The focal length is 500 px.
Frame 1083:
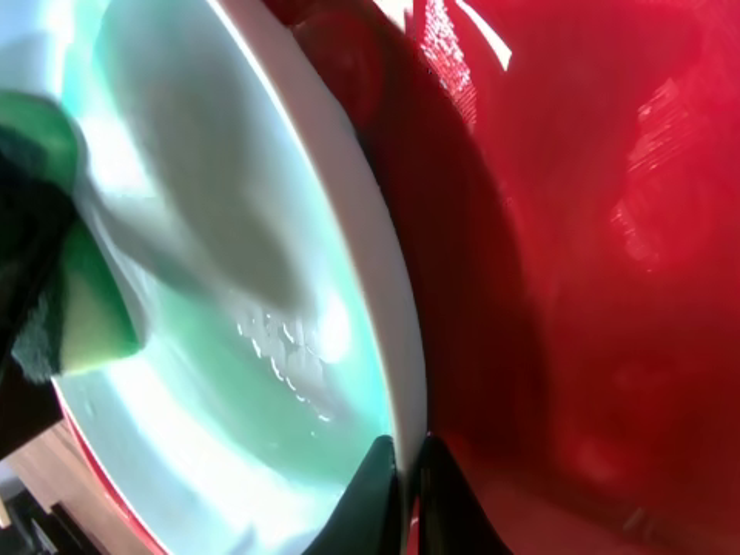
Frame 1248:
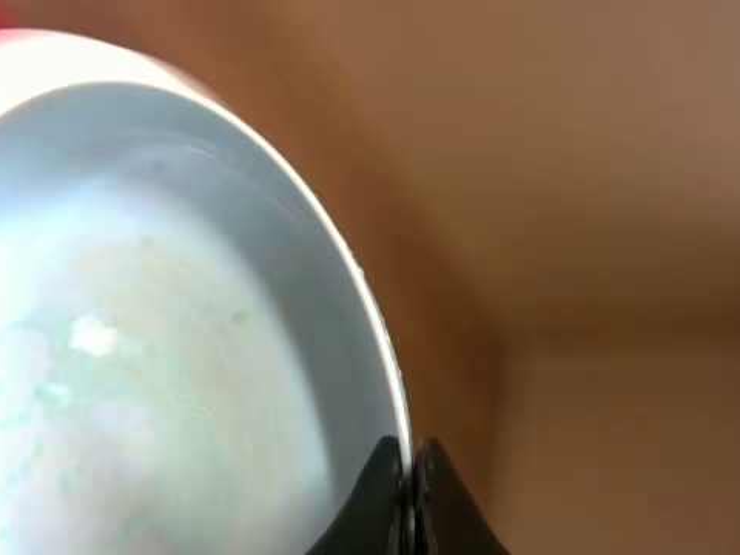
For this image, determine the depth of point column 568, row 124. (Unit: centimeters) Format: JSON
{"value_cm": 50.2}

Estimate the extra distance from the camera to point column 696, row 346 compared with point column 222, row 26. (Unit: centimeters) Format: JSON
{"value_cm": 28.0}

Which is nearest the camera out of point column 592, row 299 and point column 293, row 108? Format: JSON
{"value": "point column 293, row 108"}

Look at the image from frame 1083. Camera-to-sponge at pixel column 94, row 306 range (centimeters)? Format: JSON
{"value_cm": 16.5}

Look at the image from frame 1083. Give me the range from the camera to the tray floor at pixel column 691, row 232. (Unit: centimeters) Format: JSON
{"value_cm": 6.1}

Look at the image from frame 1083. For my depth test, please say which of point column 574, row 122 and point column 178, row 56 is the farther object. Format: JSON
{"value": "point column 178, row 56"}

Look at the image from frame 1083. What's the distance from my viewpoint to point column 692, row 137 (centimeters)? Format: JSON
{"value_cm": 5.8}

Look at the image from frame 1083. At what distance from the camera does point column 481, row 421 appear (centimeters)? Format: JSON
{"value_cm": 9.5}

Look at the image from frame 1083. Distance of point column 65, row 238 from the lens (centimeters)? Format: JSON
{"value_cm": 16.3}

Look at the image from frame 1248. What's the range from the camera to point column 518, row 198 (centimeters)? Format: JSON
{"value_cm": 59.8}

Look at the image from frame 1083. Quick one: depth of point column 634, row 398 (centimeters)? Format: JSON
{"value_cm": 7.3}

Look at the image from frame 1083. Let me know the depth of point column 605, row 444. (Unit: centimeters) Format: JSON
{"value_cm": 7.9}

